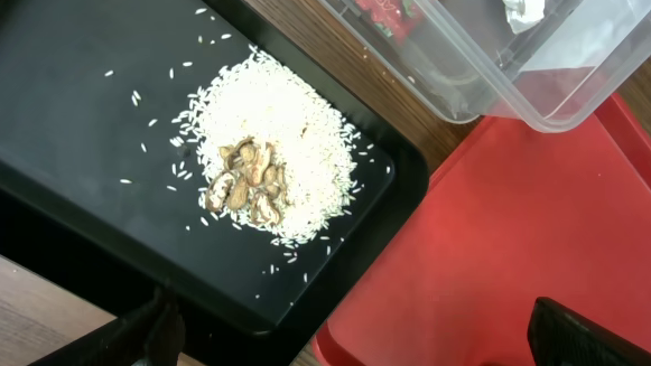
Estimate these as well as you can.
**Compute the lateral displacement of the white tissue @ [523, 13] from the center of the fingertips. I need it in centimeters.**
About 10.8 cm to the right, I think.

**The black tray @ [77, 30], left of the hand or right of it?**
Should be left.

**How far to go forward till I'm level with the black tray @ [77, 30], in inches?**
6.2 in forward.

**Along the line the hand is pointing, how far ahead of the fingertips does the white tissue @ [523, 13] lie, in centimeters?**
18.6 cm along the approach axis.

